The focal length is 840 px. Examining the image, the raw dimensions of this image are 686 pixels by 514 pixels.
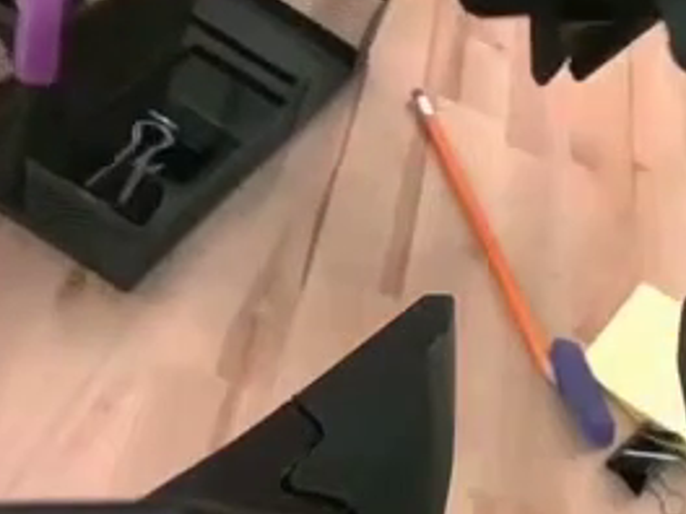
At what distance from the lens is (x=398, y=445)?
0.071 m

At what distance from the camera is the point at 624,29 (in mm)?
374

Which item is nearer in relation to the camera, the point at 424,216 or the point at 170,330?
the point at 170,330

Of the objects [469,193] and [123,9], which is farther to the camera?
[469,193]

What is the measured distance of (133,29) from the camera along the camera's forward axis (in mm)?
343

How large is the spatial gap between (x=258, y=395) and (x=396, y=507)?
27.3 centimetres

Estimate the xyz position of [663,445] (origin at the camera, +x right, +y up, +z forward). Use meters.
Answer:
(0.149, -0.088, 0.379)

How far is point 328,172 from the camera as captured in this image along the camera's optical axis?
1.405 ft

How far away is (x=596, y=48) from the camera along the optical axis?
38.9 cm

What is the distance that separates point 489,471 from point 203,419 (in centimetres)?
11.7

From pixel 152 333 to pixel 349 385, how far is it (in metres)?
0.273

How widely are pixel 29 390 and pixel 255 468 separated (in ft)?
0.881

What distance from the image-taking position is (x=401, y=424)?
72mm

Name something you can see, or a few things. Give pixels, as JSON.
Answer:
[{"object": "black mesh organizer", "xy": [128, 50]}]

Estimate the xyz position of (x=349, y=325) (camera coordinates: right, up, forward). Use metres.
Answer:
(0.005, -0.029, 0.374)

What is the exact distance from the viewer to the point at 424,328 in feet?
0.307

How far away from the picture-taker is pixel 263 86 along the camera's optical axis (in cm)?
43.7

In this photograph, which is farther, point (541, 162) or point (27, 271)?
point (541, 162)
